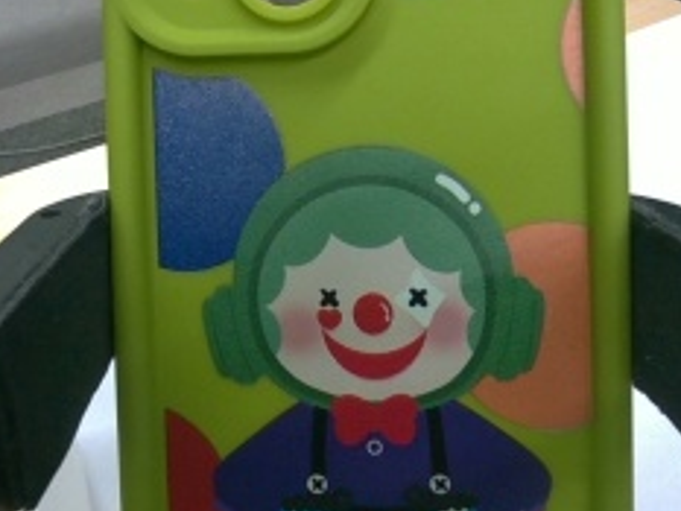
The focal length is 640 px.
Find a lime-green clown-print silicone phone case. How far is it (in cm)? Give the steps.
Location: (363, 30)
Edges: (112, 187), (624, 180)
Apparent size = √((624 − 112)² + (187 − 180)²) = 512 px
Real size ≈ 6.8 cm
Distance = focal length × real size ÷ apparent size = 640 × 6.8 ÷ 512 = 8.5 cm
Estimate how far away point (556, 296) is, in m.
0.084
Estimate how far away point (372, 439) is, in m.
0.085
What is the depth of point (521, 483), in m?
0.085
